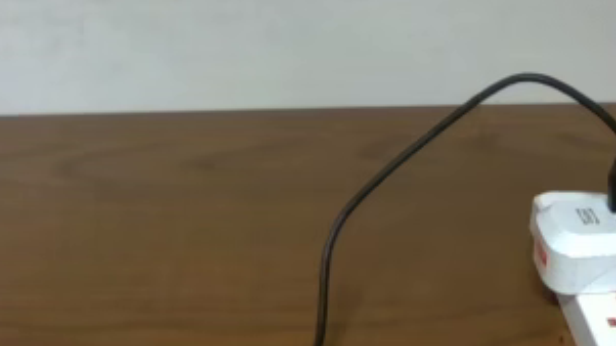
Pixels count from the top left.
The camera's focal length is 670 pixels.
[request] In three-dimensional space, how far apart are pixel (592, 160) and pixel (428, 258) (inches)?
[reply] 7.3 inches
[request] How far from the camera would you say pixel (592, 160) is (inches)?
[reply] 19.7 inches
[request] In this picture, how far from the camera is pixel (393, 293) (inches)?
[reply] 15.1 inches
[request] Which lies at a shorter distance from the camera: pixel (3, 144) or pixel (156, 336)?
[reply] Pixel (156, 336)
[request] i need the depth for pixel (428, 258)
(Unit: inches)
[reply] 16.1 inches
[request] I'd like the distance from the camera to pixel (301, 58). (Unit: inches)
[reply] 24.1 inches
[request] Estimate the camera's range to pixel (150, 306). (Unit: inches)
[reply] 15.6 inches
